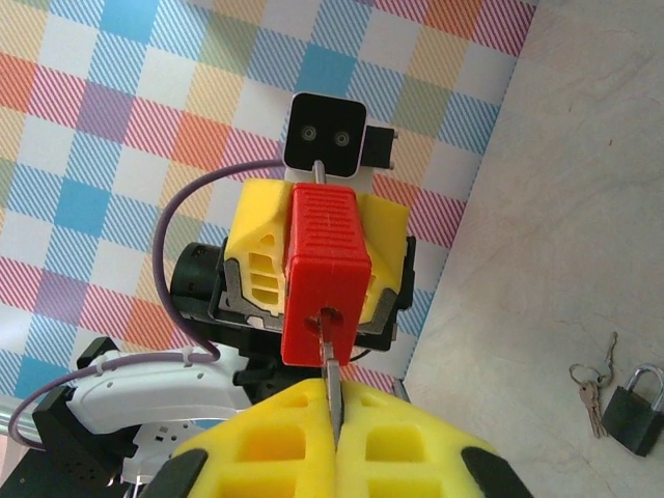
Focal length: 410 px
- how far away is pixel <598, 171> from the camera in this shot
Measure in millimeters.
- 364 mm.
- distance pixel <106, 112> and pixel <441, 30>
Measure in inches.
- 23.5 in.
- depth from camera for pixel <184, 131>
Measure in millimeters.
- 712 mm.
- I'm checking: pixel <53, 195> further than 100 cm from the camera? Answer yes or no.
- No.
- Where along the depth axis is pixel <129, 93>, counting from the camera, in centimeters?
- 70.5 cm.
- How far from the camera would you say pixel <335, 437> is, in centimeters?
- 6.7 cm.
